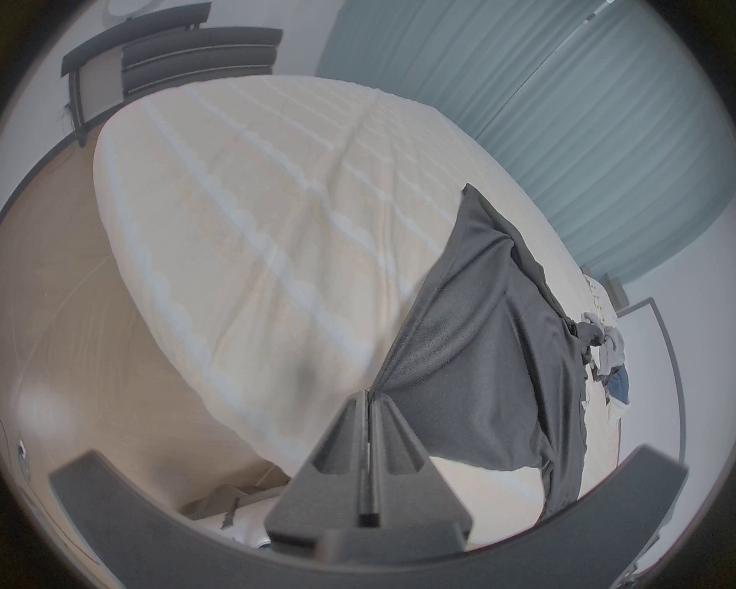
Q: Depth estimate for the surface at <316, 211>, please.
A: 15.8 centimeters
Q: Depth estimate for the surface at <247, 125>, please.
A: 17.5 centimeters
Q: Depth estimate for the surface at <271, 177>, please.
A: 15.6 centimeters
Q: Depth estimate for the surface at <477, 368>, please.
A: 15.1 centimeters
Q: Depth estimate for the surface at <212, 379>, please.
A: 9.1 centimeters
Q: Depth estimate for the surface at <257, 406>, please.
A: 9.3 centimeters
